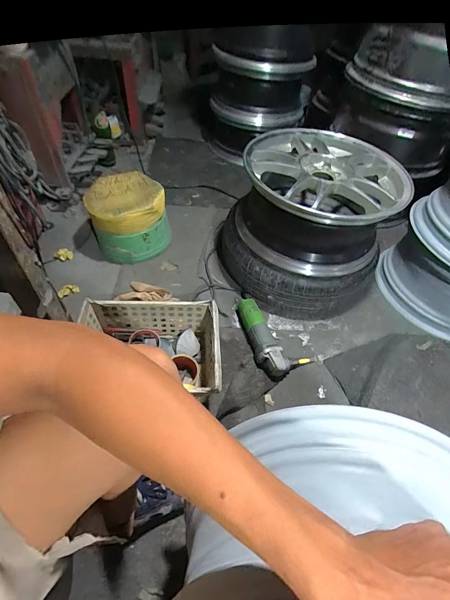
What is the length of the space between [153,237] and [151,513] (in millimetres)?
765

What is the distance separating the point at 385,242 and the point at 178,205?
0.873 m

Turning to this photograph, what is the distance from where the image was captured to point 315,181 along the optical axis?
2.581ft

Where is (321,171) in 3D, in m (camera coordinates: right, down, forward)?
(0.289, -0.386, 0.888)

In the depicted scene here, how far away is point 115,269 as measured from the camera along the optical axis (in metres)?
1.023

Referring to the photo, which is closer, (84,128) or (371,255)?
(371,255)

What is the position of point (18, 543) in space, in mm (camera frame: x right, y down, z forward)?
(-202, 239, 290)

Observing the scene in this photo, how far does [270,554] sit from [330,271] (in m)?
0.773

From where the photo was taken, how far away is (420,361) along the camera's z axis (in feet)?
2.824

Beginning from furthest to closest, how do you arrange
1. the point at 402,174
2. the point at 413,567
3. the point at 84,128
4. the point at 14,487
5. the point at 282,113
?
1. the point at 282,113
2. the point at 84,128
3. the point at 402,174
4. the point at 14,487
5. the point at 413,567

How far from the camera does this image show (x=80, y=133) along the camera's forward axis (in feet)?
3.989

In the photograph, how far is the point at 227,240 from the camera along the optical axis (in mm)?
952

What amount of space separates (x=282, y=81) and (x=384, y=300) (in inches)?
40.92

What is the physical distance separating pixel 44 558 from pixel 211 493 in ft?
0.895

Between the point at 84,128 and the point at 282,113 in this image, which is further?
the point at 282,113

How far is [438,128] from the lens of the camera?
98.4 centimetres

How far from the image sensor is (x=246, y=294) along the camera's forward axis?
952 millimetres

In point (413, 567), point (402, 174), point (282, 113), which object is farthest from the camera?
point (282, 113)

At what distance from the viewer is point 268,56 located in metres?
1.737

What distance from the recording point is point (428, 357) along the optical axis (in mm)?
870

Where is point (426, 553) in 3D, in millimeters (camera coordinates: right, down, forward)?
(129, 162, 189)

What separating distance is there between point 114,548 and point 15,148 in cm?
95.2

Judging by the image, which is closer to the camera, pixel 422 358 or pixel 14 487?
pixel 14 487
